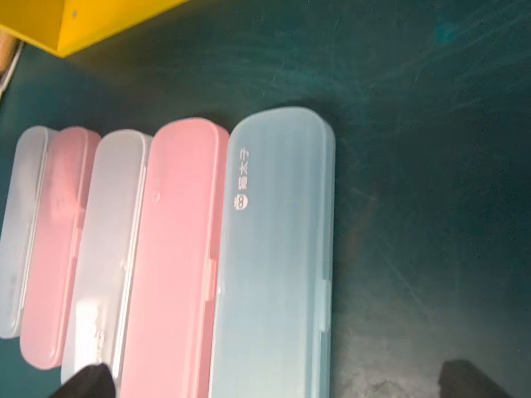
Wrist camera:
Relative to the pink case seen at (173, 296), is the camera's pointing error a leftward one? no
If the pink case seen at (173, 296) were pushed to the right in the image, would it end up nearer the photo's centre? yes
